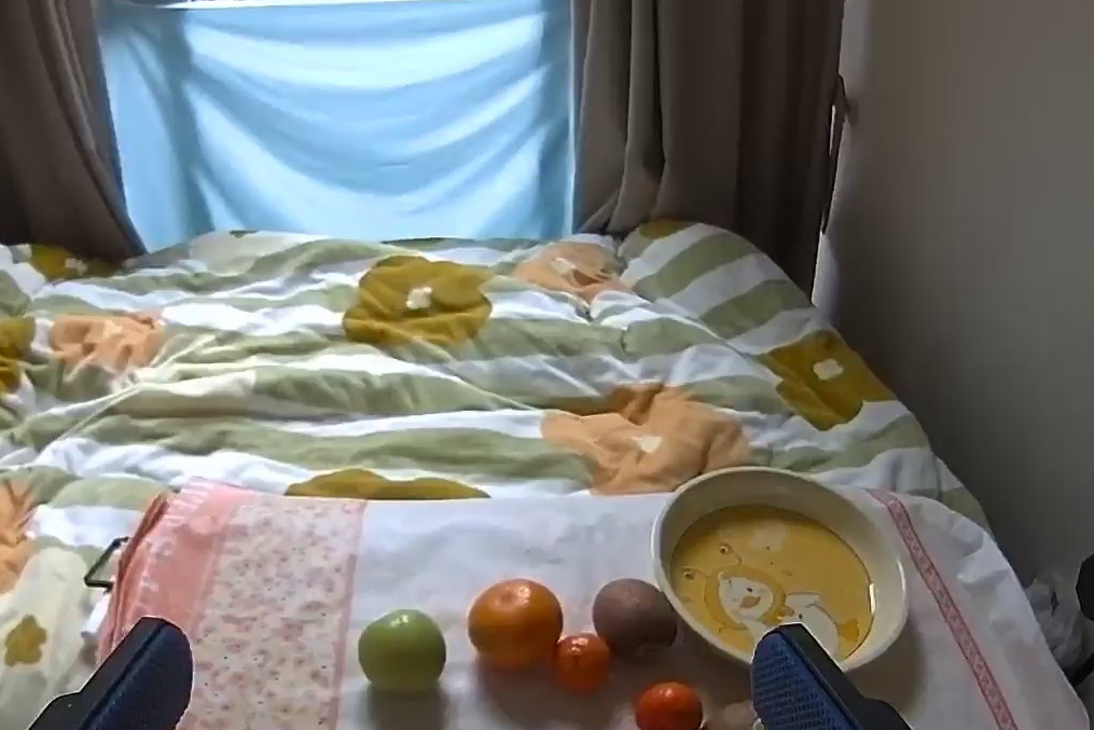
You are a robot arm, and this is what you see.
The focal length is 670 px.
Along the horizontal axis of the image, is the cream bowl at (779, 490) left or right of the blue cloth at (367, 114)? right
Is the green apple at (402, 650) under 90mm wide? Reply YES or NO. YES
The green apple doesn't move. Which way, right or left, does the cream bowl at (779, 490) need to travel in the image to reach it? left
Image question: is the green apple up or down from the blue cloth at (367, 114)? down
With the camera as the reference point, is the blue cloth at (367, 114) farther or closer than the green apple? farther
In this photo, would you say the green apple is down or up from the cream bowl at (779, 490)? down
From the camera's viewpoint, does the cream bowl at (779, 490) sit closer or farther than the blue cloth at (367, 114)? closer
